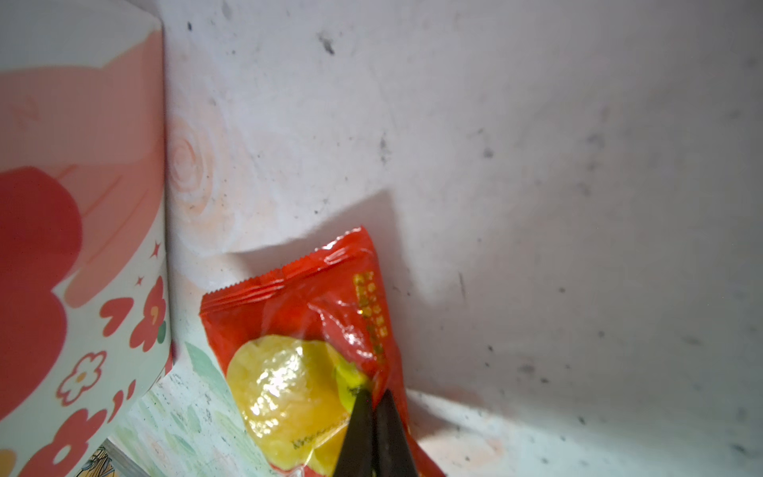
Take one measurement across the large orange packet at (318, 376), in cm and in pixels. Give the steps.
Actual span: about 6.3 cm
Edges: (236, 402), (399, 352)
Span in the image = sqrt((399 - 236)^2 + (402 - 352)^2) = 170 px
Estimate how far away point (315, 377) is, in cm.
8.6
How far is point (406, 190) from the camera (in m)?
0.07
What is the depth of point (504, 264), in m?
0.07
